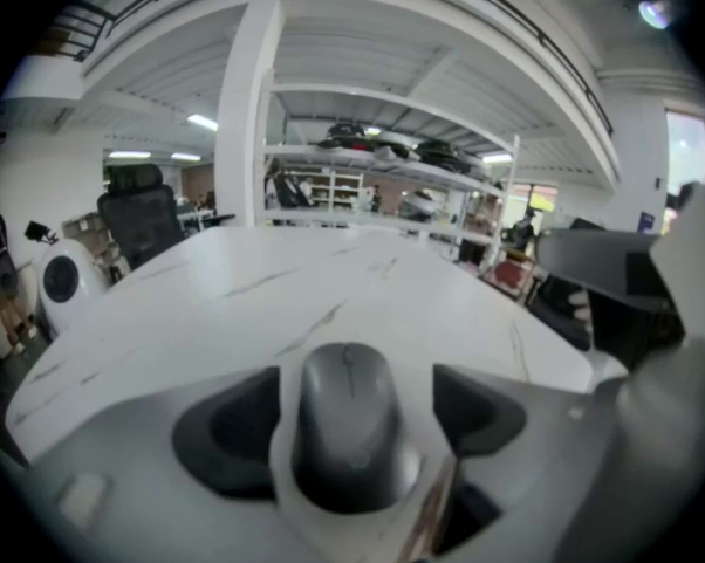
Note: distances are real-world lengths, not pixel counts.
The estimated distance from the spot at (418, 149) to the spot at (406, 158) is 33.7 cm.
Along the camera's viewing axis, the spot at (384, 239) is 55.8 cm out.
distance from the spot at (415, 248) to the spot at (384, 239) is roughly 11.1 cm
